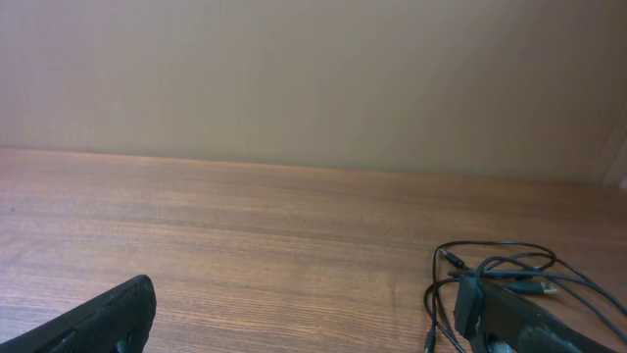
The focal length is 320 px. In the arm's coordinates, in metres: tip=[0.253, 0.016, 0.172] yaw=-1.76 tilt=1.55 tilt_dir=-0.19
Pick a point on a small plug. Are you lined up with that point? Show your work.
Small plug: at (523, 287)
Where the gripper would land if lowered vertically: below the image
Offset right in the image ≈ 0.240 m
Offset up in the image ≈ 0.192 m
Image right, in the arm's axes = (cos(yaw), sin(yaw)) = (cos(-1.76), sin(-1.76)) = (-0.188, -0.982)
Image up, in the arm's axes = (-sin(yaw), cos(yaw)) = (0.982, -0.188)
Move = offset right × image right + offset up × image up = 0.240 × (-0.188, -0.982) + 0.192 × (0.982, -0.188) = (0.143, -0.272) m
New position = tip + move = (0.253, 0.016) + (0.143, -0.272) = (0.396, -0.256) m
Distance to move = √(0.143² + (-0.272)²) = 0.307 m
Lined up (within 0.02 m)? 0.307 ≥ 0.02, so no
